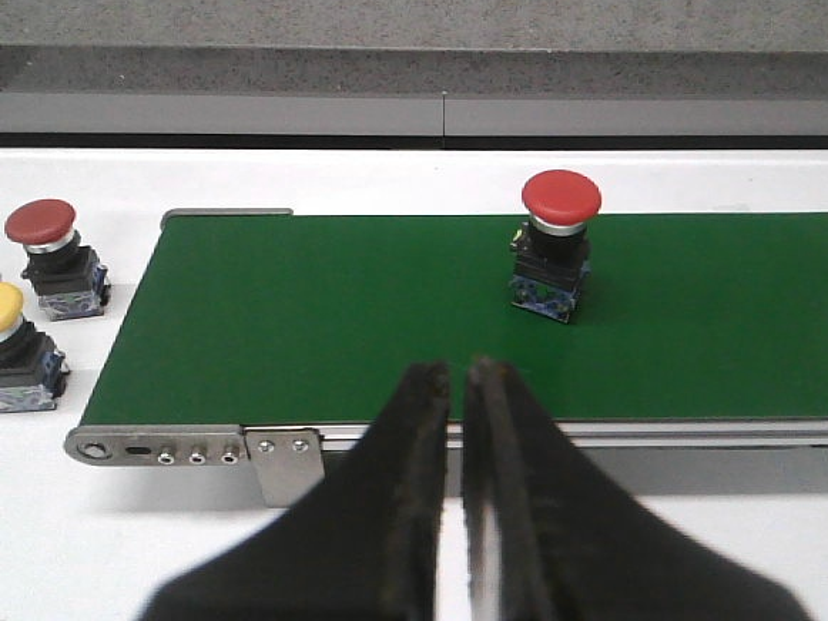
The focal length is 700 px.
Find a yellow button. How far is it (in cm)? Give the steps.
Location: (10, 296)
Opposite edges: (12, 285), (12, 325)
Size in pixels = 325 - 285 = 40 px
True size ≈ 2.1 cm
Depth = focal length * true size / size in pixels = 700 * 2.1 / 40 = 36.8 cm
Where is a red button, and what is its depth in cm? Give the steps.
Location: (562, 197)
Opposite edges: (522, 197), (600, 197)
Size in pixels = 600 - 522 = 78 px
True size ≈ 3.8 cm
Depth = focal length * true size / size in pixels = 700 * 3.8 / 78 = 34.1 cm
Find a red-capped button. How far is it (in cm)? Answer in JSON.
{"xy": [43, 221], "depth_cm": 41.0}
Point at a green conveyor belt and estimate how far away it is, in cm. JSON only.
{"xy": [264, 321], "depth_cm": 35.4}
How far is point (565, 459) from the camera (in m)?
0.084
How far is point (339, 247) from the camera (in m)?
0.395
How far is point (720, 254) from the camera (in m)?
0.398
